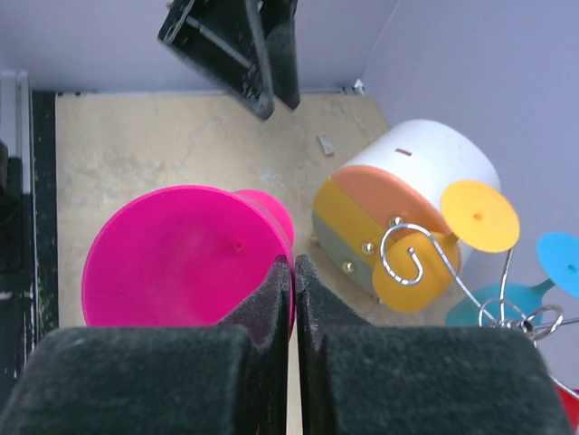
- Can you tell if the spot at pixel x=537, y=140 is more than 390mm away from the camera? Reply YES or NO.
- YES
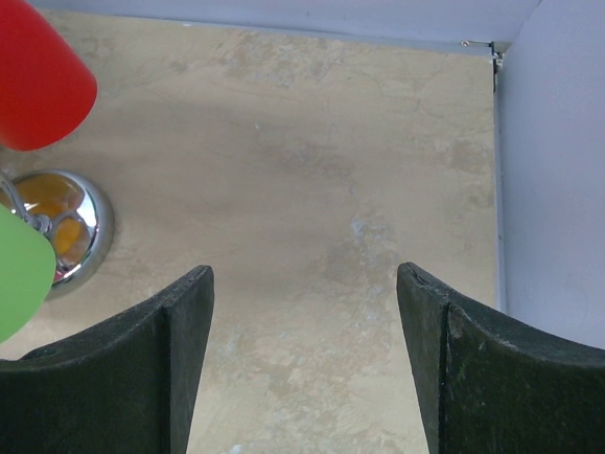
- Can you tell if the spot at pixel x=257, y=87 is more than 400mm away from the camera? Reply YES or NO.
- YES
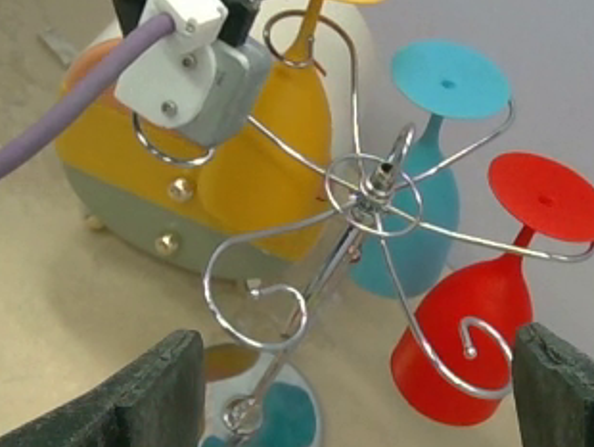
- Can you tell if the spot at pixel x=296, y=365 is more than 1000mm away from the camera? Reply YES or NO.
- NO
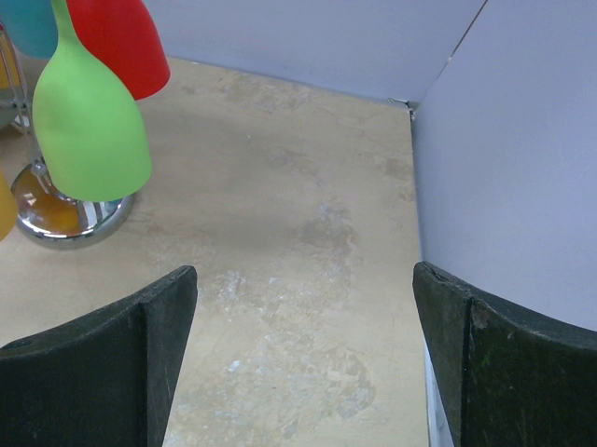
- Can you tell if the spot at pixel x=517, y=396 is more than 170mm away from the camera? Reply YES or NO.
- NO
